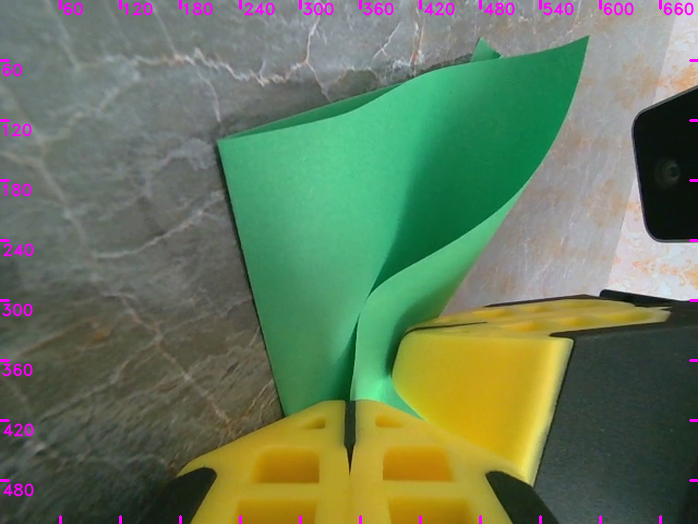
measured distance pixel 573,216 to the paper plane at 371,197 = 8.4 inches
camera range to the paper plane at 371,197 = 3.2 inches
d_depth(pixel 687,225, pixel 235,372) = 2.2 inches
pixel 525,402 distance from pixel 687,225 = 3.4 inches
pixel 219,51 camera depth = 2.2 inches
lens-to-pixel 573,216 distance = 9.9 inches
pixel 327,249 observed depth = 3.0 inches
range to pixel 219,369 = 2.6 inches
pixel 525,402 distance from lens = 3.4 inches
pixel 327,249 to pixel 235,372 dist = 1.0 inches
